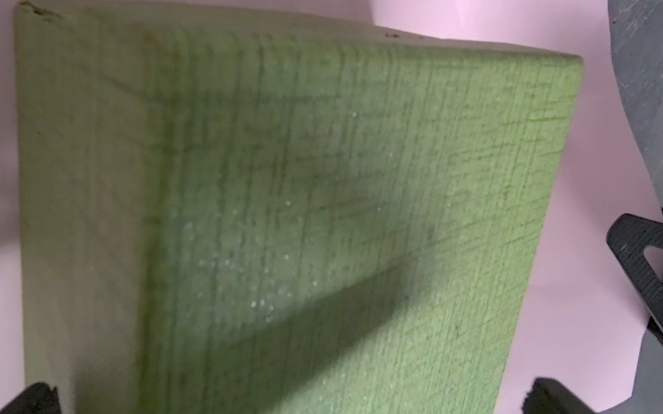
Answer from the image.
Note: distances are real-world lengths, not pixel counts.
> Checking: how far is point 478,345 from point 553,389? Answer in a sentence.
I get 59 millimetres.
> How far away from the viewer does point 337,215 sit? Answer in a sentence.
The depth is 82 millimetres.
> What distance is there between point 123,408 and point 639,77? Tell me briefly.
About 519 millimetres apart.
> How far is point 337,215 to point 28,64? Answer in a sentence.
My estimate is 72 millimetres.
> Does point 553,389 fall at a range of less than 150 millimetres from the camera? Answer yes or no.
yes
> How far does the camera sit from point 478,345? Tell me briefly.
Looks like 150 millimetres.
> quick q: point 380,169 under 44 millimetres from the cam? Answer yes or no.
no
